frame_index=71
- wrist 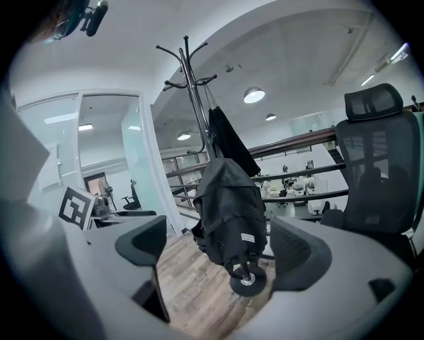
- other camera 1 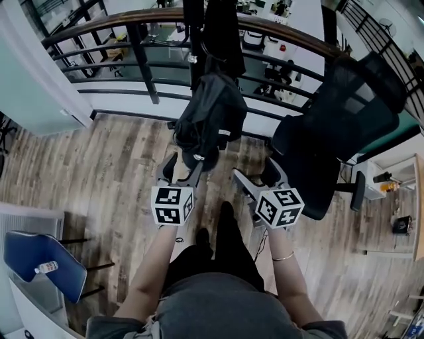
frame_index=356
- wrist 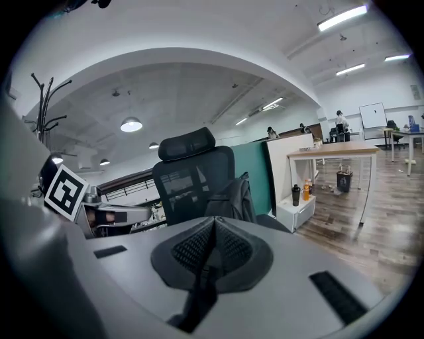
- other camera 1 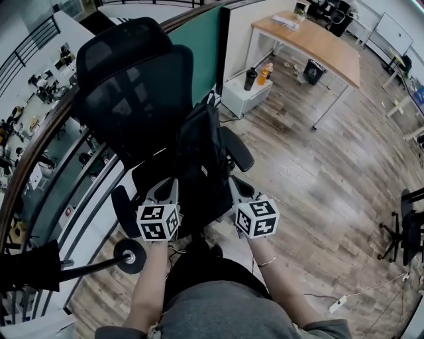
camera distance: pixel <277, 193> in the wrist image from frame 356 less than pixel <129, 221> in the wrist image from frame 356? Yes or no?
no
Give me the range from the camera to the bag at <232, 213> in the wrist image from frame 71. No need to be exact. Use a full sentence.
The depth of the bag at <232, 213> in the wrist image from frame 71 is 32 cm.
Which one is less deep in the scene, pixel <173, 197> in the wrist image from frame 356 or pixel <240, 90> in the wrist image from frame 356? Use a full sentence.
Of pixel <173, 197> in the wrist image from frame 356 and pixel <240, 90> in the wrist image from frame 356, nearest the camera position is pixel <173, 197> in the wrist image from frame 356.
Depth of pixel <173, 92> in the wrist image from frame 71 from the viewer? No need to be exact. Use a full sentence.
Relative to the camera, pixel <173, 92> in the wrist image from frame 71 sits at a depth of 121 cm.
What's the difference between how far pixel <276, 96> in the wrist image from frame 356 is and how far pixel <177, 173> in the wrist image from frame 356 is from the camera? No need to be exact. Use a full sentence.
The front-to-back separation from pixel <177, 173> in the wrist image from frame 356 back to pixel <276, 96> in the wrist image from frame 356 is 313 cm.
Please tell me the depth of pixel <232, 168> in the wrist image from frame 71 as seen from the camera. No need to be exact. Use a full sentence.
Seen from the camera, pixel <232, 168> in the wrist image from frame 71 lies at a depth of 30 cm.
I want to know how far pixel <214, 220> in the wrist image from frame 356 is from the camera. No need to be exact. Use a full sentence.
Seen from the camera, pixel <214, 220> in the wrist image from frame 356 lies at a depth of 10 cm.
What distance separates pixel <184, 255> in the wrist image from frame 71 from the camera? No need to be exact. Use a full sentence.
The depth of pixel <184, 255> in the wrist image from frame 71 is 97 cm.
